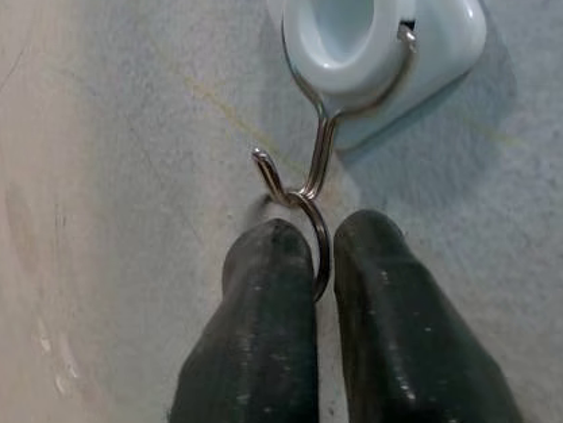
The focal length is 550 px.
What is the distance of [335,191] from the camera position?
4.77 inches

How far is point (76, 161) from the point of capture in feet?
0.727

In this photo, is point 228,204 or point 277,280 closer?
point 277,280

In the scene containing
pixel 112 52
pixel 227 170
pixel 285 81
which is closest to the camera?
pixel 285 81

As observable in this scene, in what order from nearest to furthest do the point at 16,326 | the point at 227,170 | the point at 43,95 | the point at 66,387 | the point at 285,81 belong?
1. the point at 285,81
2. the point at 227,170
3. the point at 43,95
4. the point at 66,387
5. the point at 16,326

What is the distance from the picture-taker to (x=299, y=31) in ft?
0.337

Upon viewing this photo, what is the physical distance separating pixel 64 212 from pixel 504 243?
8.06 inches

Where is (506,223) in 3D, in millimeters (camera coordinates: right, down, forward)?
(37, 2, 90)

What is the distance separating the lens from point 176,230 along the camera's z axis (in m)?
0.166

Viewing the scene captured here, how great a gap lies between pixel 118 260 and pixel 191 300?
52mm

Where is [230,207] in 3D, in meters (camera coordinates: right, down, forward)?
(-0.013, -0.001, 0.144)

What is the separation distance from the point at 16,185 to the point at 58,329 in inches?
3.23

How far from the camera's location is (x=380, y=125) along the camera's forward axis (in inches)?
4.14

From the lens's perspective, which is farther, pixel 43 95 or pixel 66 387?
pixel 66 387

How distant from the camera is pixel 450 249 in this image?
99mm

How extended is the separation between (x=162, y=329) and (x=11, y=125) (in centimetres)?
16.6

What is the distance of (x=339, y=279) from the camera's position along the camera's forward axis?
0.324ft

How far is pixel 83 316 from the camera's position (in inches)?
9.91

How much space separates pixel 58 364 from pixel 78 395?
0.029 m

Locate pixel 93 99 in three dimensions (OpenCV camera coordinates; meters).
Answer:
(-0.067, -0.040, 0.198)

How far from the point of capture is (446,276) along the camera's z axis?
10.1cm

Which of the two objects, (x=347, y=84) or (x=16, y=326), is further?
(x=16, y=326)

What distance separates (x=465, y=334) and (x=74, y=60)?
179mm
